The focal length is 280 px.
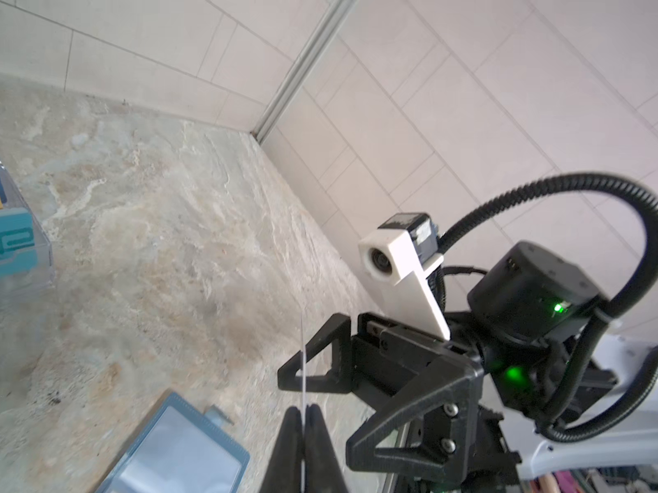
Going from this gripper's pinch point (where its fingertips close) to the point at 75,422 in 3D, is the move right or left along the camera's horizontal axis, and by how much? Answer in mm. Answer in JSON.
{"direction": "left", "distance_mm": 197}

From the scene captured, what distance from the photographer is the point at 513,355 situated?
0.235 m

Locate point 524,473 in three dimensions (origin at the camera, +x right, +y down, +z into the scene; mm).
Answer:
(247, 271, 362)

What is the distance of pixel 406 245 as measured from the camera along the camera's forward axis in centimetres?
18.6

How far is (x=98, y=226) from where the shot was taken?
30.8 cm

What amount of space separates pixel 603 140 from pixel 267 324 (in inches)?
26.25

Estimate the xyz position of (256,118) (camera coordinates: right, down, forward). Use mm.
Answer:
(-210, -335, 779)

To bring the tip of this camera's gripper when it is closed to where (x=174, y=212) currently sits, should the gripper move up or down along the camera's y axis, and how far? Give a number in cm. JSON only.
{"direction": "up", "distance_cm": 10.5}

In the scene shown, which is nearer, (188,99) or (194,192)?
(194,192)

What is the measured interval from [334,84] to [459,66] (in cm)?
28.1

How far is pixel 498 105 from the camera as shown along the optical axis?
0.609m

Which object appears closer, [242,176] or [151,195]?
[151,195]

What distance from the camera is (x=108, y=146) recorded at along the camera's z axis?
1.279ft

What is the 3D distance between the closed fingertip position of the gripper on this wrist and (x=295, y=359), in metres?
0.120

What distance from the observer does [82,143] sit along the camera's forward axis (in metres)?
0.360

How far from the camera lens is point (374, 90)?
696mm

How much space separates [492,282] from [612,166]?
20.70 inches

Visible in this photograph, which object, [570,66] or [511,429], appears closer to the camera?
[511,429]

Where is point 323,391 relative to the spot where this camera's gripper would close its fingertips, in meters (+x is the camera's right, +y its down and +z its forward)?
(0.005, 0.058, 0.135)

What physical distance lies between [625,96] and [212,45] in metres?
0.740

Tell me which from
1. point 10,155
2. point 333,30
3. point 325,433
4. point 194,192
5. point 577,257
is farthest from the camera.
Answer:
point 333,30

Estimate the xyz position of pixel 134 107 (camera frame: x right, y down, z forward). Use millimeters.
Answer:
(-360, -240, 488)

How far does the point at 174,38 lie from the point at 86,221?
36.2 centimetres

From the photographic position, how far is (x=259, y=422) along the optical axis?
0.312 m

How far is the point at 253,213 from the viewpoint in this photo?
1.830ft

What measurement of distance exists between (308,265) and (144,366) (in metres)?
0.366

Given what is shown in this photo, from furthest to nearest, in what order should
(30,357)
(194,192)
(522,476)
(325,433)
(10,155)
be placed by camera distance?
(194,192)
(522,476)
(10,155)
(30,357)
(325,433)
